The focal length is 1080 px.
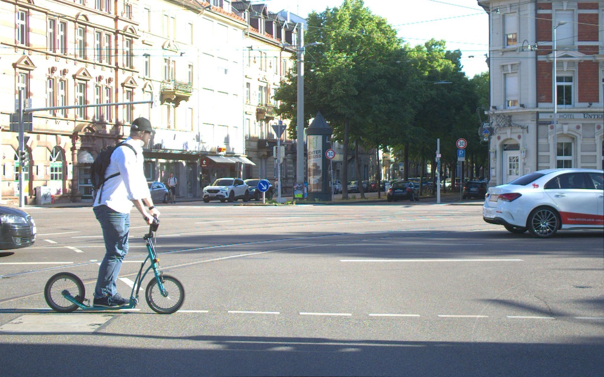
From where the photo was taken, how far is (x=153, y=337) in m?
9.22

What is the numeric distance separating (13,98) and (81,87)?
8.40 meters

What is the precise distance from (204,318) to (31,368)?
287 centimetres

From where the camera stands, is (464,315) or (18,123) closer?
(464,315)

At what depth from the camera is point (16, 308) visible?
10.9m

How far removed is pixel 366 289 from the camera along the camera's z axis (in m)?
13.3

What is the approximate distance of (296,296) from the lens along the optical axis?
40.5 ft

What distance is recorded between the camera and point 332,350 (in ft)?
28.9

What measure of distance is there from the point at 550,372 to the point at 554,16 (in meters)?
51.7

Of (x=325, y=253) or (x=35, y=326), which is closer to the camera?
(x=35, y=326)

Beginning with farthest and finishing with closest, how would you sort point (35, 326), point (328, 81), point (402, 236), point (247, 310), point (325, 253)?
point (328, 81) → point (402, 236) → point (325, 253) → point (247, 310) → point (35, 326)

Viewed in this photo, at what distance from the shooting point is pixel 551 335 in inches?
388

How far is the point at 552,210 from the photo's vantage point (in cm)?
2212

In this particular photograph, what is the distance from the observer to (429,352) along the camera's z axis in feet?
29.2

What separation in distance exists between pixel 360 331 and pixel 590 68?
50.5 m

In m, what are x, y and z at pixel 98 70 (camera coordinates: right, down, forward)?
(-12.95, -7.32, 69.46)

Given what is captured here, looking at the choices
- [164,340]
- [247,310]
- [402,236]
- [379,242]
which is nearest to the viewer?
[164,340]

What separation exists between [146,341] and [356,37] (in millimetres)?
59909

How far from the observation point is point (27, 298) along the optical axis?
12013 mm

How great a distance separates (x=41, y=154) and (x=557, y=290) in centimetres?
5281

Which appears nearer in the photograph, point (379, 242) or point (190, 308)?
point (190, 308)

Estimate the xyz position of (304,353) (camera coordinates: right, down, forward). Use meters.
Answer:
(0.04, 1.35, 8.64)

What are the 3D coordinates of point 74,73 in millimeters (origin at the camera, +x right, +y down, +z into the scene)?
(-13926, -6859, 66529)
